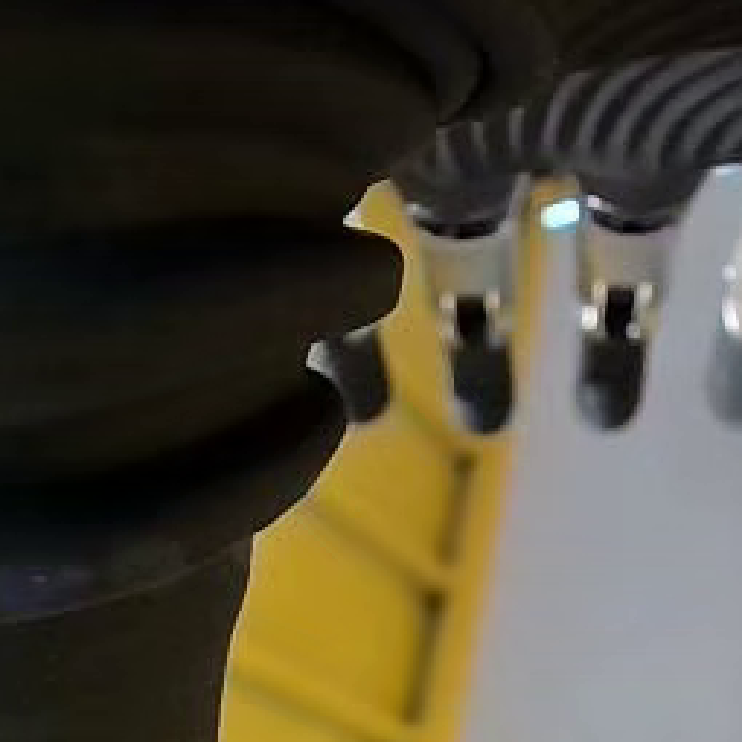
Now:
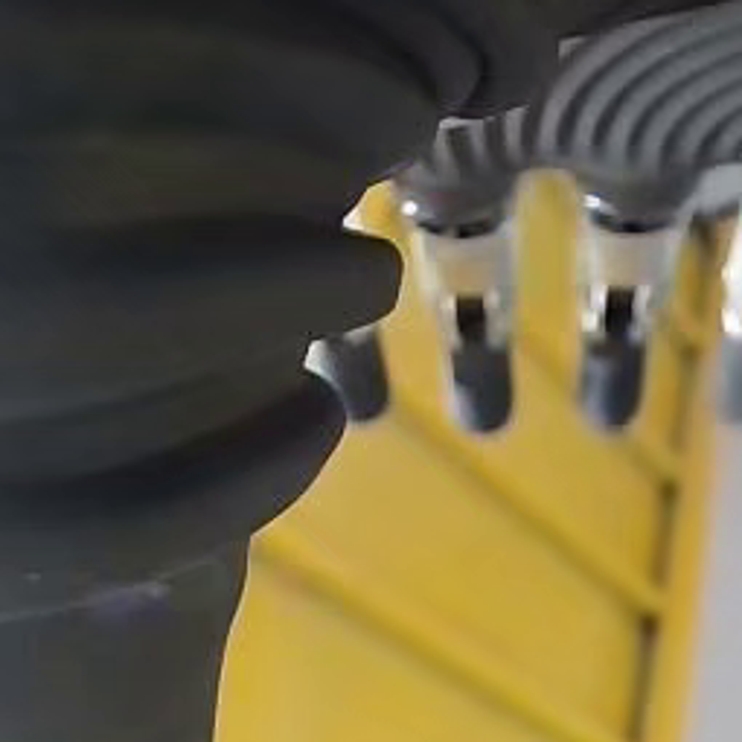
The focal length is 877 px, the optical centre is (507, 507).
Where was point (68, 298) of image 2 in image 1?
on the gripper
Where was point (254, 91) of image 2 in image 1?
on the gripper
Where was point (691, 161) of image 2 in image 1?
on the gripper
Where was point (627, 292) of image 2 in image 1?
on the gripper
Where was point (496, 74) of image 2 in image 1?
on the gripper
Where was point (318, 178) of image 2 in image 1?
on the gripper
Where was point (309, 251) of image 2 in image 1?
on the gripper
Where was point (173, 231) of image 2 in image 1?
on the gripper
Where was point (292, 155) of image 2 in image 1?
on the gripper
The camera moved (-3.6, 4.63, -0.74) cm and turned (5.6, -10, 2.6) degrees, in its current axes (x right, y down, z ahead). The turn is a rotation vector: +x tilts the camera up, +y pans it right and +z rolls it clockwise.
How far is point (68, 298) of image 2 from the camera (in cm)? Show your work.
In image 1: it moves with the camera, so can't triangulate
Depth by eye ≈ 5.3 cm
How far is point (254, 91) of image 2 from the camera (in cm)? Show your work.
In image 1: it moves with the camera, so can't triangulate
Depth by eye ≈ 5.5 cm
